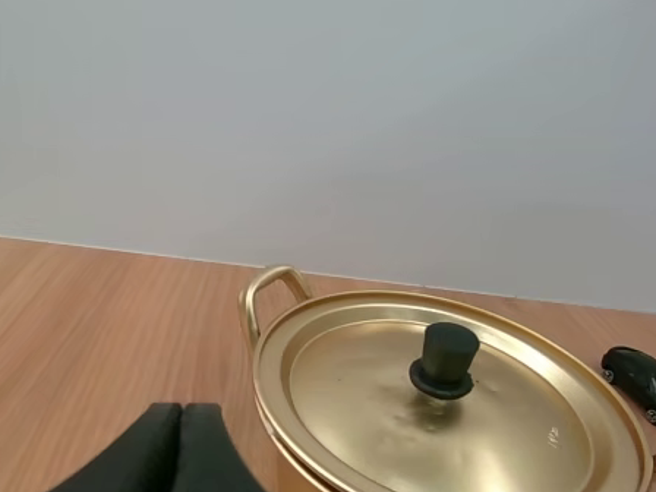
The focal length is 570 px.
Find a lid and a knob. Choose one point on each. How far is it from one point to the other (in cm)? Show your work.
Lid: pixel (500, 440), depth ≈ 23.2 cm
Knob: pixel (445, 359), depth ≈ 24.2 cm
Difference in the image plane ≈ 3.7 cm
Depth difference = 24.2 - 23.2 = 1.0 cm
Total distance = sqrt(difference in the image plane^2 + depth difference^2) = sqrt(3.7^2 + 1.0^2) = 3.8 cm
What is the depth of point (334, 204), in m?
0.472
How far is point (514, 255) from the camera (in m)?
0.479
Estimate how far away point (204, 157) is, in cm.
46.3
